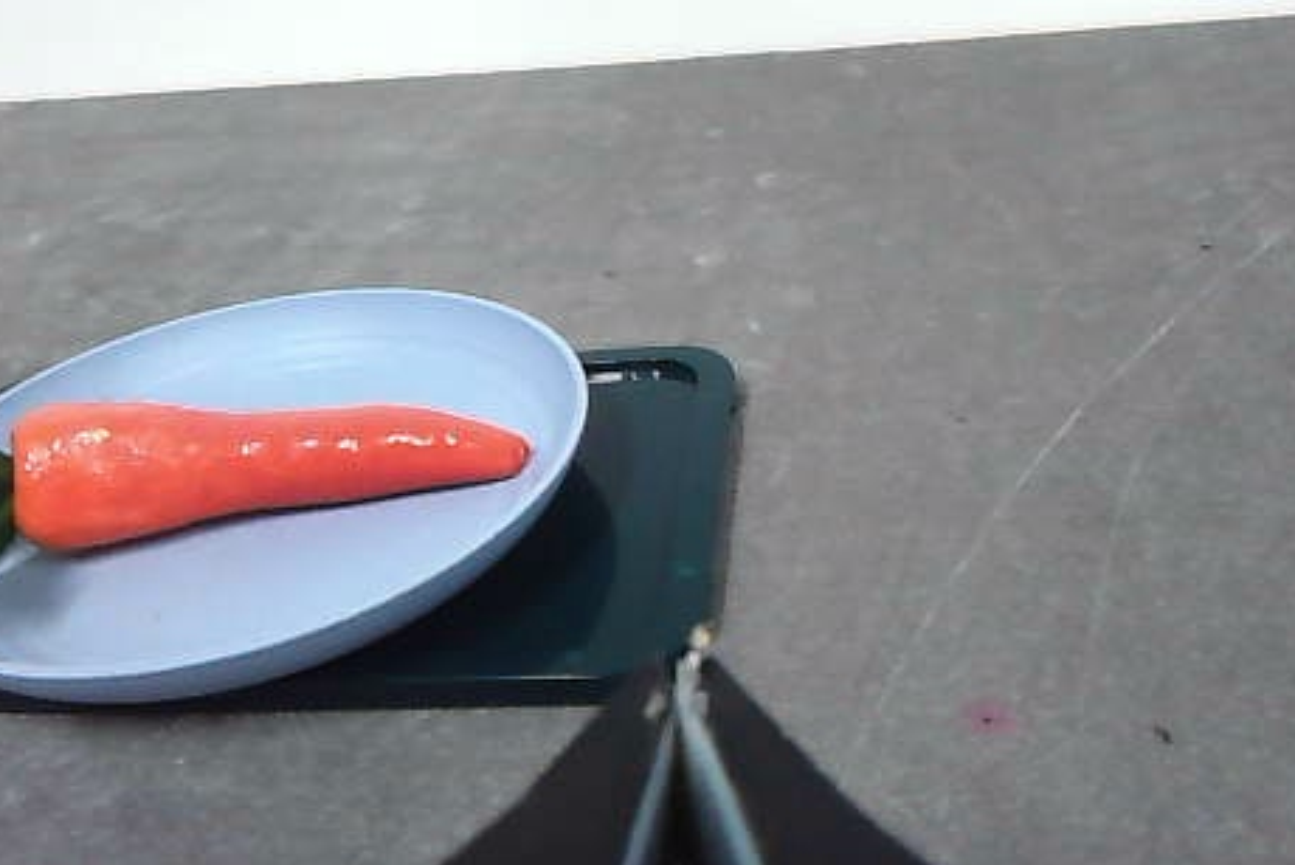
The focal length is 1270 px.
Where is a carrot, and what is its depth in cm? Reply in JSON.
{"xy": [108, 474], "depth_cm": 33.6}
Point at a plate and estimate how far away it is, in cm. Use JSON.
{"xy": [220, 604], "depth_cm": 33.2}
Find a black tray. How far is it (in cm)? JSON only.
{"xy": [603, 590], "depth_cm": 32.6}
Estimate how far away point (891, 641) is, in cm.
30.6
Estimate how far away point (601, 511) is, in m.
0.356
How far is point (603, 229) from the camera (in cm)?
53.1
